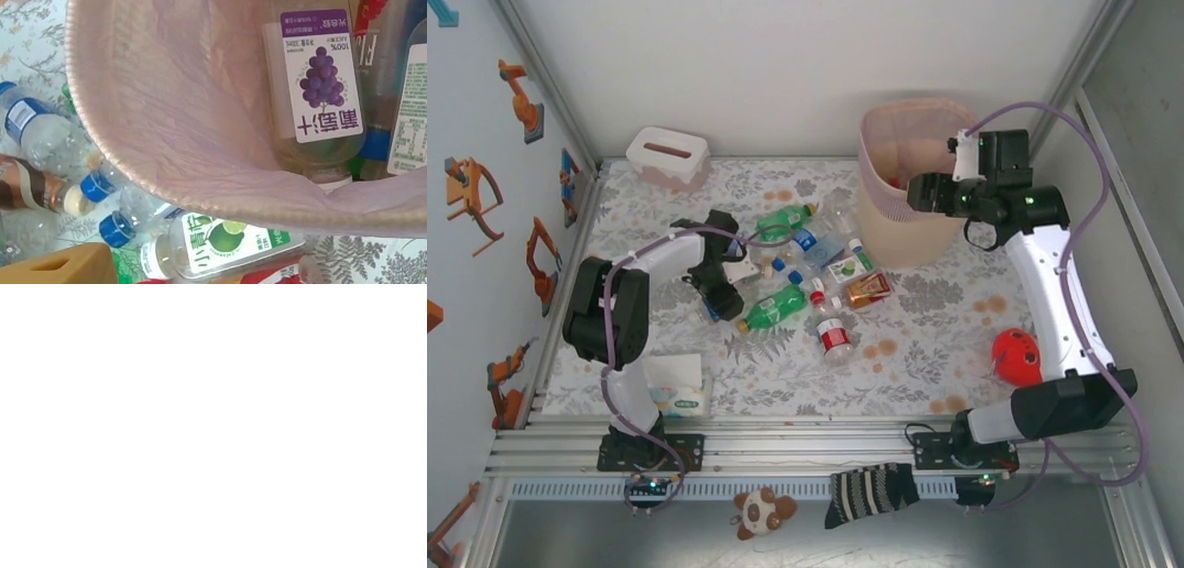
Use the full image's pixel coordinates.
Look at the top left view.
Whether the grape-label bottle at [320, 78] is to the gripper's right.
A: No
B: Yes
B
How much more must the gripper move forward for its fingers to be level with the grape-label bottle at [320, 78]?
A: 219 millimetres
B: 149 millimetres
A
